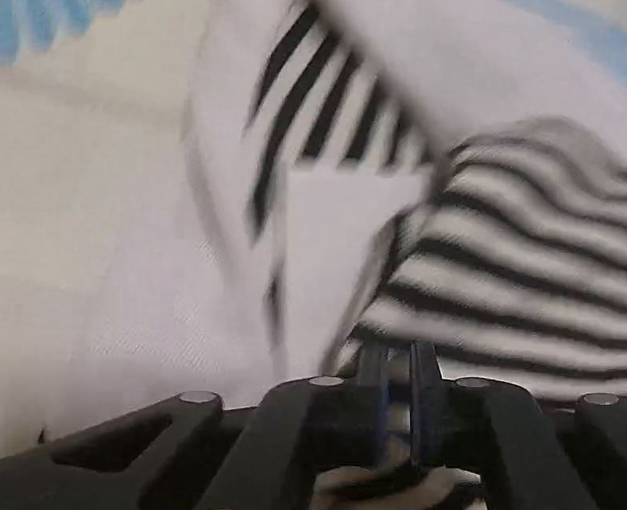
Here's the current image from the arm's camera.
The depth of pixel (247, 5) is 0.237 meters.
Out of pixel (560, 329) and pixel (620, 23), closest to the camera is pixel (560, 329).
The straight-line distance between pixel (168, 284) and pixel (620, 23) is 0.310 meters.
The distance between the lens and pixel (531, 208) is 0.188 meters.
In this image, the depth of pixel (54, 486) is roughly 0.068 meters.
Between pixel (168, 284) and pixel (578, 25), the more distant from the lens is pixel (578, 25).
